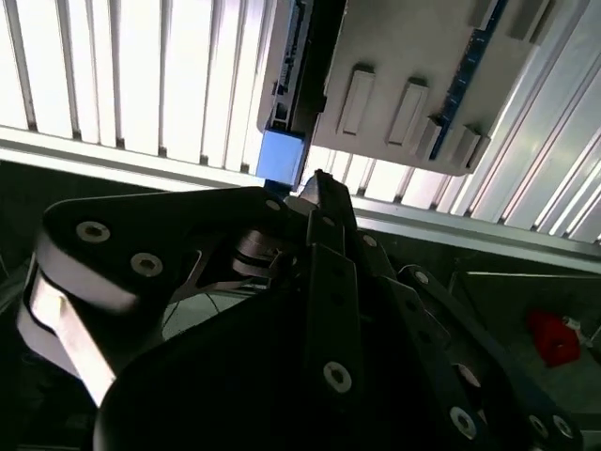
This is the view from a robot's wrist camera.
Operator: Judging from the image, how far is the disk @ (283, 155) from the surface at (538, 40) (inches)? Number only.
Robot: 9.0
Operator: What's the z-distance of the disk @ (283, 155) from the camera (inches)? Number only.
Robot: 7.4
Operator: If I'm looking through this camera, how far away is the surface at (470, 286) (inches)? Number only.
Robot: 53.5
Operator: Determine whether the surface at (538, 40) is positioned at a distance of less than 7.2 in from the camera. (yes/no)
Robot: No.
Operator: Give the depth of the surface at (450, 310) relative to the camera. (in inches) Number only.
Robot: 4.3
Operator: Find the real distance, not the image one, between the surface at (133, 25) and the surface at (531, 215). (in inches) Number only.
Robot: 16.5
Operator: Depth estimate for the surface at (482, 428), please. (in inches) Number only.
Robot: 2.6
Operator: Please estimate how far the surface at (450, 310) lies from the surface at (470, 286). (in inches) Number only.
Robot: 54.9
